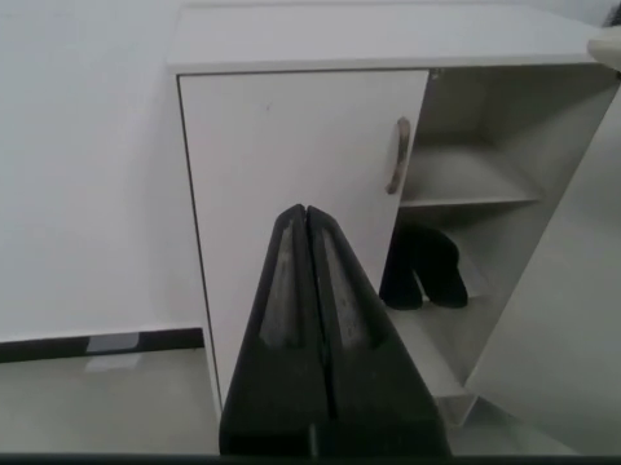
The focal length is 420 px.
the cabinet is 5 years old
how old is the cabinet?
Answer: 5 years old
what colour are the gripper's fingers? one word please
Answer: black
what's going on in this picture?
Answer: a gripper is pointing at a white cabinet against a wall, with one side open to show shelves and some dark items on one of them.
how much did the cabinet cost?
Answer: can't tell from the photo
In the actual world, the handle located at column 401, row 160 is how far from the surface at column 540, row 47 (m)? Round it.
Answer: 0.17m.
